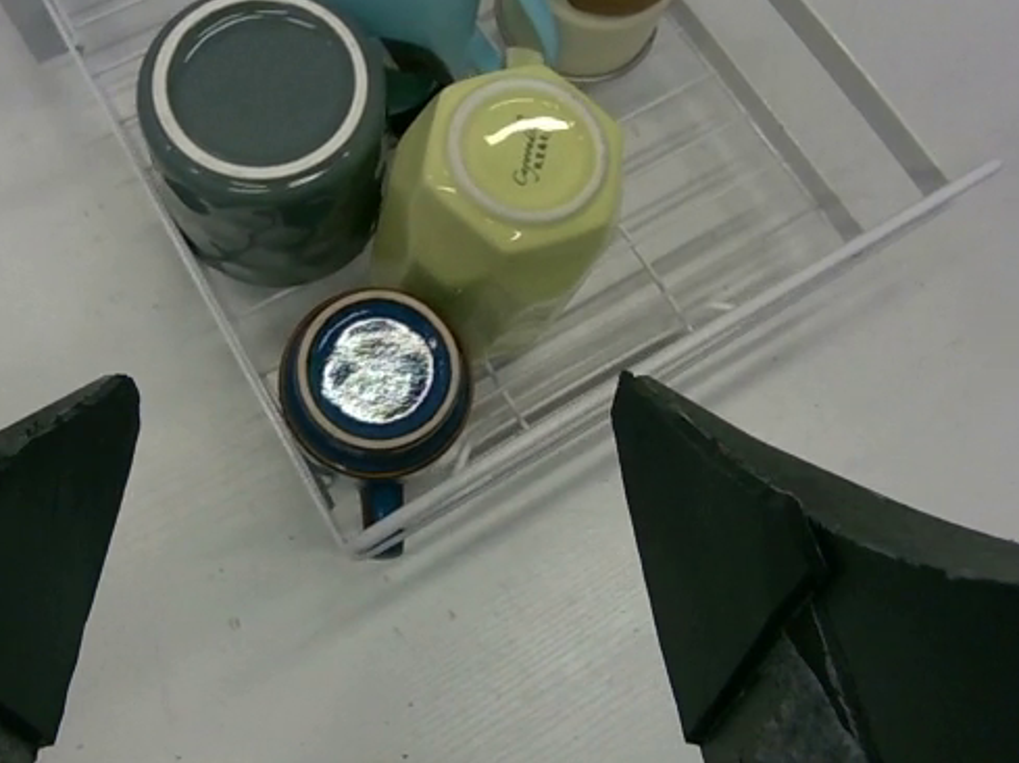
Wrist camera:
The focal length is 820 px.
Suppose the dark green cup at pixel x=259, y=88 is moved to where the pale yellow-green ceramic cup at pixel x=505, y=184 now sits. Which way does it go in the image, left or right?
Right

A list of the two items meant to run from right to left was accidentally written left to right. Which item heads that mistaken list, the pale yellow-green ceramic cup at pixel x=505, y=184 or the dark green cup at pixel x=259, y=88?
The dark green cup

